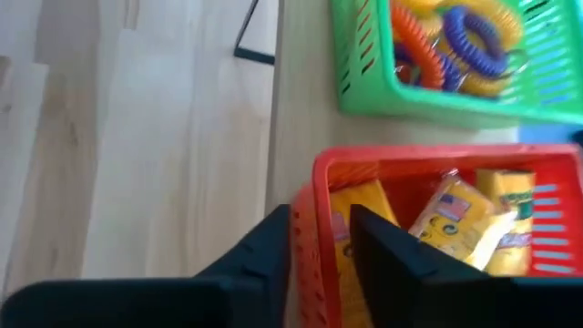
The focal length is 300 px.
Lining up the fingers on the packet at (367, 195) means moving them 1.6 centimeters right and 0.5 centimeters up.
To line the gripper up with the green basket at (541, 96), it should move 15.6 centimeters right and 2.9 centimeters up.
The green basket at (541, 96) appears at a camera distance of 20.0 centimeters.
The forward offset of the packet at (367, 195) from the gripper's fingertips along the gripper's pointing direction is 0.6 centimeters.
